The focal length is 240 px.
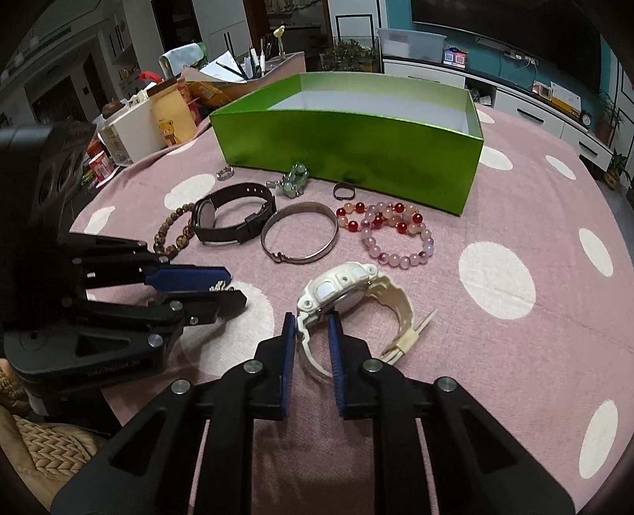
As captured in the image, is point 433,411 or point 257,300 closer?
point 433,411

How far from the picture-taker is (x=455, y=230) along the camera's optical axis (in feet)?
0.572

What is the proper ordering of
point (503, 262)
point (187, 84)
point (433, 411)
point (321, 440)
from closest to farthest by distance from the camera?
point (433, 411) → point (321, 440) → point (503, 262) → point (187, 84)

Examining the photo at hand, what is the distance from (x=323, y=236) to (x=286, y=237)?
29mm

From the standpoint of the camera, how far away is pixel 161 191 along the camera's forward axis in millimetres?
280

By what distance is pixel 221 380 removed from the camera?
2.76 inches

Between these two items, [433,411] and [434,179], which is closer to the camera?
[433,411]

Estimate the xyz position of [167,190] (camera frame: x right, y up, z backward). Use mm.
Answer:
(-196, 90, -277)

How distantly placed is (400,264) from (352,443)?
4.62 inches

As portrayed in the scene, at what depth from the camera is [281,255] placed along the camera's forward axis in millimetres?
174

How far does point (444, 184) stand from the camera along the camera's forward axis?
0.168m

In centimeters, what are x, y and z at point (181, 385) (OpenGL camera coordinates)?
(-4.4, -4.2, -6.4)

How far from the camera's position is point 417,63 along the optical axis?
3.846 ft

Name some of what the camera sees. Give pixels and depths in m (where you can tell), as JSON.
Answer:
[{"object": "white cabinet", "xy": [515, 95]}, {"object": "white watch", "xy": [345, 291], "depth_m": 0.119}, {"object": "pen holder", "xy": [167, 115], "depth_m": 0.333}]

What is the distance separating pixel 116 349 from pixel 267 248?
0.440ft

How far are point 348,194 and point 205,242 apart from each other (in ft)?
0.447

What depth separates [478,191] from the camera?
7.89 inches

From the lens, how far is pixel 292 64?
435 millimetres
